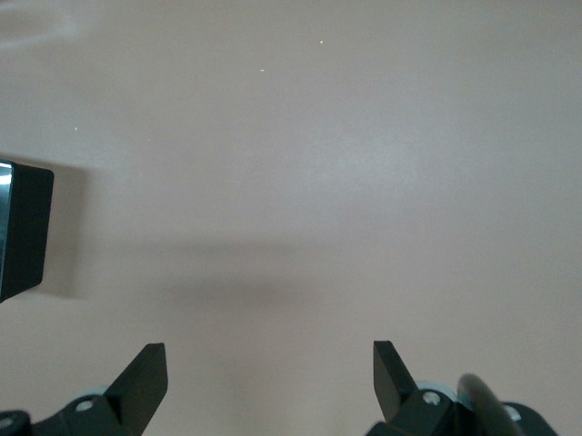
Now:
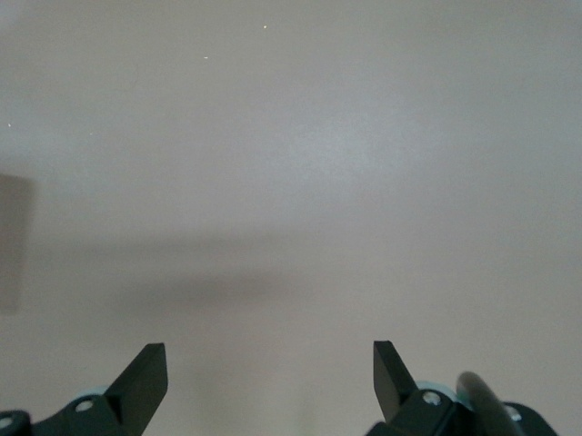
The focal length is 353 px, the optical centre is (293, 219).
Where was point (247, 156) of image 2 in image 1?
[297, 167]
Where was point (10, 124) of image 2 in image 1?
[77, 128]
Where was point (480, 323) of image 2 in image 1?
[527, 351]
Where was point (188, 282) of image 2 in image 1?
[231, 287]
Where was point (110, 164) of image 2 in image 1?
[165, 169]
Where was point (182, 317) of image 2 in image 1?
[223, 321]
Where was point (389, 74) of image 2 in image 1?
[444, 92]
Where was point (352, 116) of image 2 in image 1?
[404, 132]
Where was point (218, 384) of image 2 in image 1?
[254, 391]
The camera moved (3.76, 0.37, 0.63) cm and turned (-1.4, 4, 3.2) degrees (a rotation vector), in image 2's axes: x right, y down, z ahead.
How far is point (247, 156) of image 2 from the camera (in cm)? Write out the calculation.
Same point in image 1: (297, 167)
Lens distortion: small
Corrected for the turn = (297, 167) rotated by (1.4, -4, -3.2) degrees = (269, 159)
Shift in x = 269 - 247 = 22 px
Pixels from centre = 269 - 293 = -24 px
Depth = (focal length · move right - pixels from centre · move ahead) / shift = (353 · 3.76 - (-24) · 0.63) / 22 = (1327.28 - (-15.12)) / 22 = 1342.4 / 22 = 61.0 cm
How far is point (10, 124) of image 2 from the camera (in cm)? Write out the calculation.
Same point in image 1: (77, 128)
Lens distortion: small
Corrected for the turn = (77, 128) rotated by (1.4, -4, -3.2) degrees = (35, 128)
Shift in x = 35 - 10 = 25 px
Pixels from centre = 35 - 293 = -258 px
Depth = (focal length · move right - pixels from centre · move ahead) / shift = (353 · 3.76 - (-258) · 0.63) / 25 = (1327.28 - (-162.54)) / 25 = 1489.82 / 25 = 59.6 cm
